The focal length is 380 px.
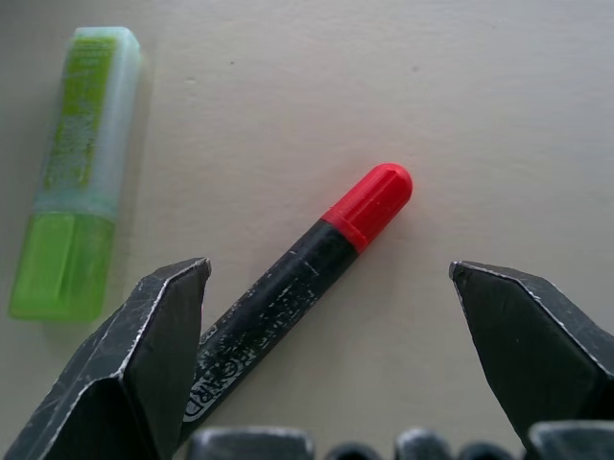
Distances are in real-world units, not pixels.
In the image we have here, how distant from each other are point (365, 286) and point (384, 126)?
0.062m

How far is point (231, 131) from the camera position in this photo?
146mm

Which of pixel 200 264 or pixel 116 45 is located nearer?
pixel 200 264

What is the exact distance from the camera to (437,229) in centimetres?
13.6

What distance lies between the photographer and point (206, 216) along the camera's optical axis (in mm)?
137

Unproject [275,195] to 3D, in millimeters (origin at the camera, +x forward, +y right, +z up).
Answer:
(140, -10, 13)

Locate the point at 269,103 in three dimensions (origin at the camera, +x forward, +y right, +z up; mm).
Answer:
(149, -13, 50)

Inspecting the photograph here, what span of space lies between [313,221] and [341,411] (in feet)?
0.210

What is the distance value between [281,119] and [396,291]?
0.256 feet

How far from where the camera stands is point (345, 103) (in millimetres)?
149

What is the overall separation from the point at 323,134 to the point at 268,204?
0.115 ft

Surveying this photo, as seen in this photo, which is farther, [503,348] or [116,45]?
[116,45]

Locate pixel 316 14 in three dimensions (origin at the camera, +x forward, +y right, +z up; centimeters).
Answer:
(16.0, 0.6, 9.2)

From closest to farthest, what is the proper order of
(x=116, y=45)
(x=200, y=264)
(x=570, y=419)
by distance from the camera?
(x=570, y=419), (x=200, y=264), (x=116, y=45)

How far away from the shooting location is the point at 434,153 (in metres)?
0.143

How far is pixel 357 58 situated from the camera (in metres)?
0.155

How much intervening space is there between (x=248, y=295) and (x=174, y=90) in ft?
0.295

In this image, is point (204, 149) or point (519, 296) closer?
point (519, 296)

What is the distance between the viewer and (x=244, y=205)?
139mm

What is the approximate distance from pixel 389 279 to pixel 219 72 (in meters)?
0.106

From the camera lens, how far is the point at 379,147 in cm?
14.4

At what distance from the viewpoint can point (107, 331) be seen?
64mm

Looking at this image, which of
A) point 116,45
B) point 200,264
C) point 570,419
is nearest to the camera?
point 570,419
